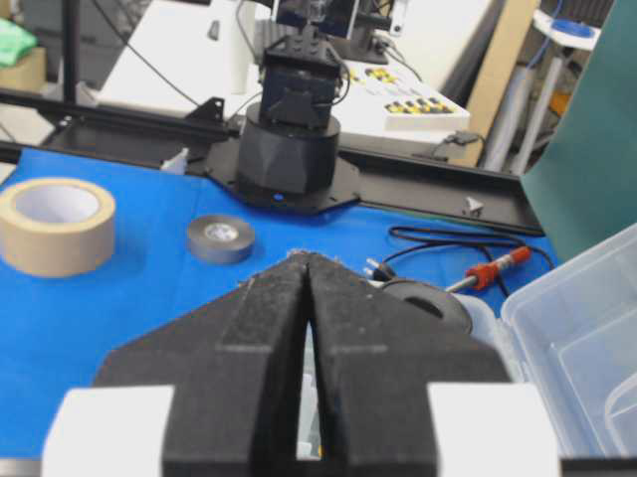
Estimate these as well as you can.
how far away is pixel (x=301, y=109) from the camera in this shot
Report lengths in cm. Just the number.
74.2
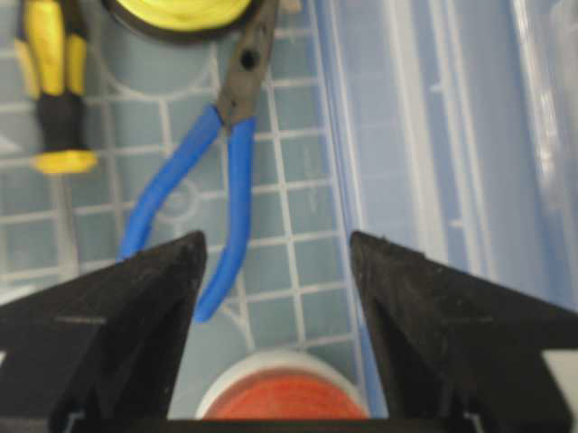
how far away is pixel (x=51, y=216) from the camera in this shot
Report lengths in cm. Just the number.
27.6
